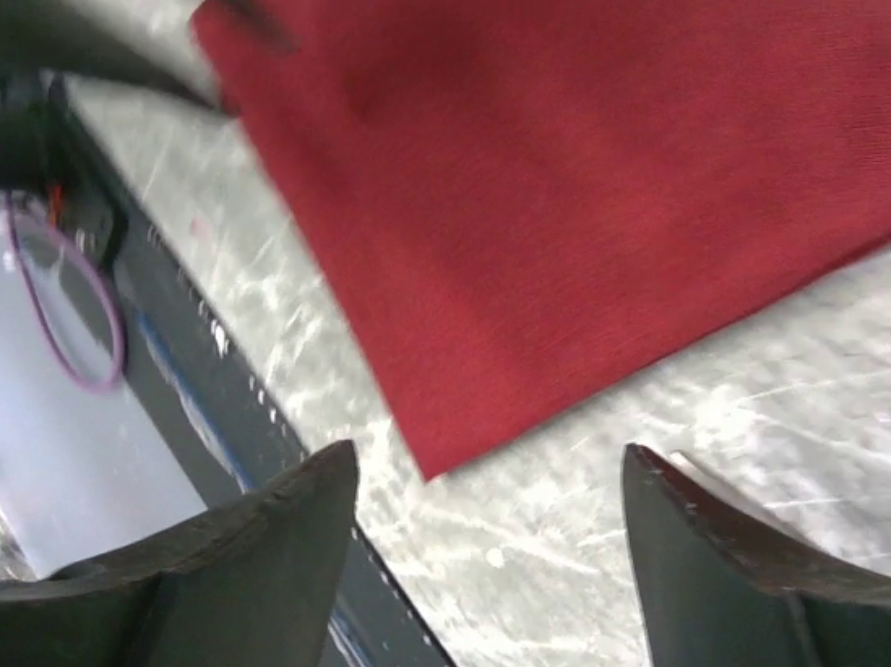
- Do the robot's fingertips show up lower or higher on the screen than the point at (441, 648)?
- Higher
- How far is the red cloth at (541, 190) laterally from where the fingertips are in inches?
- Right 0.7 in
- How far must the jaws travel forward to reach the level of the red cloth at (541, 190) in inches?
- 5.1 in
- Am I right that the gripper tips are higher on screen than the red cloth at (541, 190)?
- No
